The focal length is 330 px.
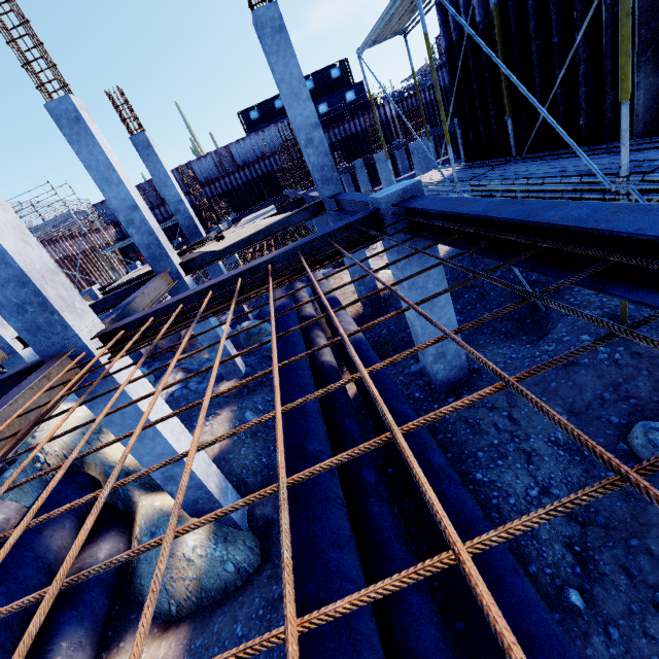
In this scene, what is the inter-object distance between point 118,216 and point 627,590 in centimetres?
1096

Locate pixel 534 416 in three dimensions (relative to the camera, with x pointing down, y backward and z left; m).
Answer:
(1.26, -4.75, -2.96)

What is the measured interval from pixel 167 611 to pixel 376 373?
5252mm

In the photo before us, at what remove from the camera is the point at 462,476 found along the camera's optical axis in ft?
14.5

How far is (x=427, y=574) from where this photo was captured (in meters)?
0.84

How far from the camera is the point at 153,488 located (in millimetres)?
6633

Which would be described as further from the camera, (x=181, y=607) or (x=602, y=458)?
(x=181, y=607)

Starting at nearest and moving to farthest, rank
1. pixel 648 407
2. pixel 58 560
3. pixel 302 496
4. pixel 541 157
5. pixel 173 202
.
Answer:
1. pixel 302 496
2. pixel 648 407
3. pixel 58 560
4. pixel 541 157
5. pixel 173 202

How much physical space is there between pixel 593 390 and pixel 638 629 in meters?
2.73

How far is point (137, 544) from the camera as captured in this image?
19.3ft

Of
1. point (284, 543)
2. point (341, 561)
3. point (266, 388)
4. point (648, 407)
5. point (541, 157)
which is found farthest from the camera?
point (266, 388)

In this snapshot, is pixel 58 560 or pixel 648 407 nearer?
pixel 648 407

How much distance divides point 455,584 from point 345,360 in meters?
4.45

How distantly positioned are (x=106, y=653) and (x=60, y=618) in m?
0.96

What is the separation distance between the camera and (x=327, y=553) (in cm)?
289

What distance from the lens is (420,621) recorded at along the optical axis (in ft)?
9.19

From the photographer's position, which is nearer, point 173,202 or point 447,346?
point 447,346

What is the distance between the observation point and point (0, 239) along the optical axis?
3.85 m

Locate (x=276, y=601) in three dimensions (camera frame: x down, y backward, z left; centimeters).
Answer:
(383, -463, 75)

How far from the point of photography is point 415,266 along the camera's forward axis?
191 inches

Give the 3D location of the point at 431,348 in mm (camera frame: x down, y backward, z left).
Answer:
(316, -5461, -1698)

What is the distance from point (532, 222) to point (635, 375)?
3.97 metres

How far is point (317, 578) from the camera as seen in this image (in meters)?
2.72
